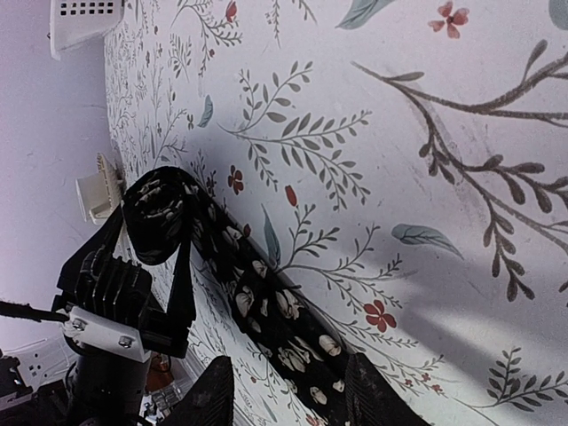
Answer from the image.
What's the camera's distance to point (x=240, y=84) in cm? Number only. -> 14.2
How much more remote from the camera is point (x=356, y=343) than point (x=425, y=82) in cm? Number only. -> 4.8
Tell me whether point (x=96, y=177) is closer to the camera than point (x=432, y=121). Write 1 for yes and 0 for no. -> 0
Looking at this photo, would you say point (x=411, y=193) is nearer to the camera than point (x=366, y=267)? Write 1 for yes and 0 for no. -> 1
